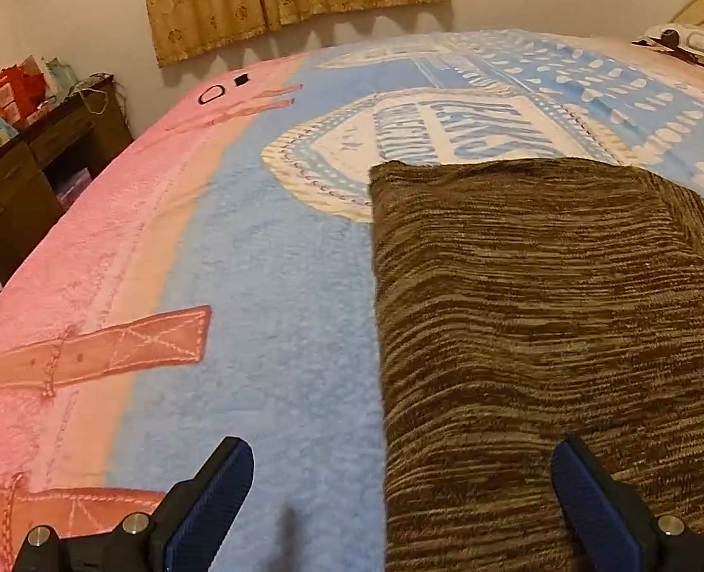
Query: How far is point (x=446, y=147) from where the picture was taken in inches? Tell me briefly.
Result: The depth is 12.7 inches.
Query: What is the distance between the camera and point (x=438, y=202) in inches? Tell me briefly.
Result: Close to 7.3 inches.
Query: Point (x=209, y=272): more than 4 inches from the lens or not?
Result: yes
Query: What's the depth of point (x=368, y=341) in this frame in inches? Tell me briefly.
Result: It's about 7.1 inches away.
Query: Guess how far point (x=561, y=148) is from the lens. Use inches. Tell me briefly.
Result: Estimated at 11.7 inches.
